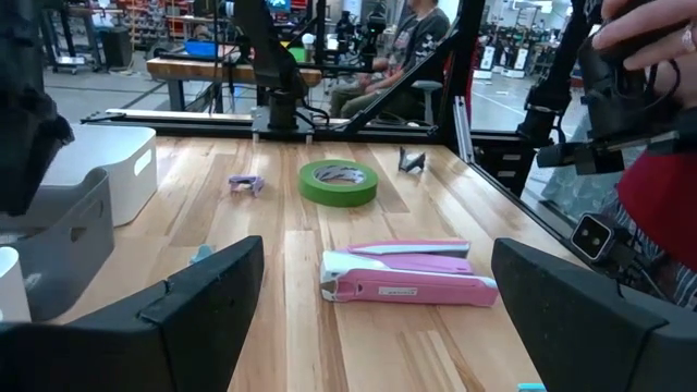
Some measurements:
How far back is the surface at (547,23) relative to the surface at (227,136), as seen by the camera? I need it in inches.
Subtracting the depth of the surface at (227,136) from that of the surface at (547,23) gives 121.8 inches.

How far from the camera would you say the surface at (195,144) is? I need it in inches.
From the viewpoint of this photo, the surface at (195,144) is 26.6 inches away.

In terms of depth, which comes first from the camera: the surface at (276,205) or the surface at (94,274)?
In the depth comparison of the surface at (276,205) and the surface at (94,274), the closer one is the surface at (94,274).

